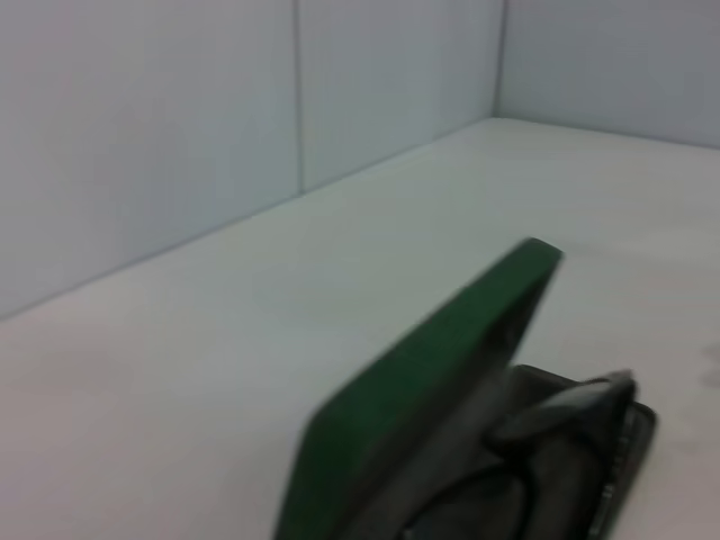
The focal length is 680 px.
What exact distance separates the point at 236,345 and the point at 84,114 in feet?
0.502

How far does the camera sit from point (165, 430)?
295 mm

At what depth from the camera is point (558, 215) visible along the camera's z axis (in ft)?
1.788

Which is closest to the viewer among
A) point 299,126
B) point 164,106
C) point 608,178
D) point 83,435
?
point 83,435

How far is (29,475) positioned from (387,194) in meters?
0.379

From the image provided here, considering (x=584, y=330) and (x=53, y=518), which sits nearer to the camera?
(x=53, y=518)

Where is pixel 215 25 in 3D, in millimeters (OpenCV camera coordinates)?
(-87, -158, 439)

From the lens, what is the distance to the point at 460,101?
779 mm

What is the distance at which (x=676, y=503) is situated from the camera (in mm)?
263

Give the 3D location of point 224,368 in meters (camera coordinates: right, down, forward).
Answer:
(-0.063, 0.047, 0.338)

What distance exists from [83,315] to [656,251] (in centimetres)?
37.6

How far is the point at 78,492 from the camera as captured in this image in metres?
0.261

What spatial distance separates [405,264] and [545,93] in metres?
0.474

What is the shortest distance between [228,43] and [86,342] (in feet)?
0.716

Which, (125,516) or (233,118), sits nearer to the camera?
(125,516)

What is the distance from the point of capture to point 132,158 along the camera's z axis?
0.413 m

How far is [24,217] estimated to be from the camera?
0.364 metres

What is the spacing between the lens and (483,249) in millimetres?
480

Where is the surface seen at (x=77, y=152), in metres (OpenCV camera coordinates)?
(-0.151, -0.067, 0.380)

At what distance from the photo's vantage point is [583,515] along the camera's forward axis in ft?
0.829

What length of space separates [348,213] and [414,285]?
0.131 meters

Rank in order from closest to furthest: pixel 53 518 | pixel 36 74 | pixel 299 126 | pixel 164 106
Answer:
pixel 53 518
pixel 36 74
pixel 164 106
pixel 299 126

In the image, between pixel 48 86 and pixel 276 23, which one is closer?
pixel 48 86
